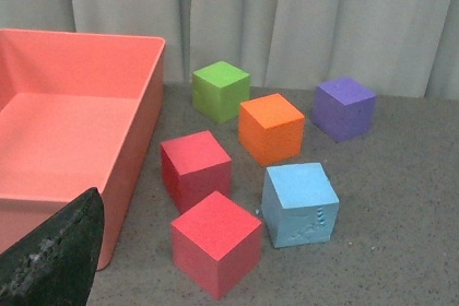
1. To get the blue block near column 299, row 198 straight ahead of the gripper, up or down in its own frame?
down
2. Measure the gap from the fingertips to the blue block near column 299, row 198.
32.7 centimetres
